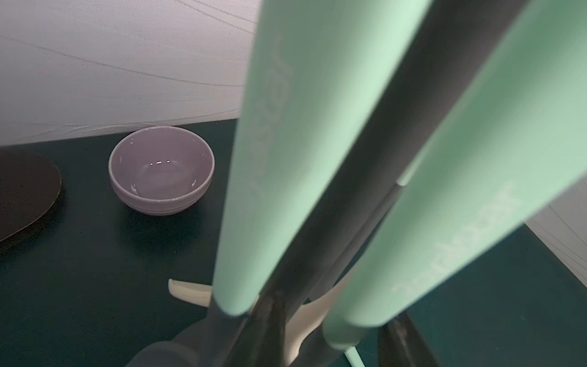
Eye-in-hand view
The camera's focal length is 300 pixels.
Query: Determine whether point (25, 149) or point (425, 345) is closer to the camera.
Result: Point (425, 345).
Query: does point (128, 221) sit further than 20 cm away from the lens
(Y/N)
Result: Y
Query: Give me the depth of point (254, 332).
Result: About 8 cm.
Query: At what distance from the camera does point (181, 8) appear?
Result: Roughly 39 cm from the viewpoint.
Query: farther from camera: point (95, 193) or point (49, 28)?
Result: Point (95, 193) is further.
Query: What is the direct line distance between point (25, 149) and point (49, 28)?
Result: I'd say 16 cm.
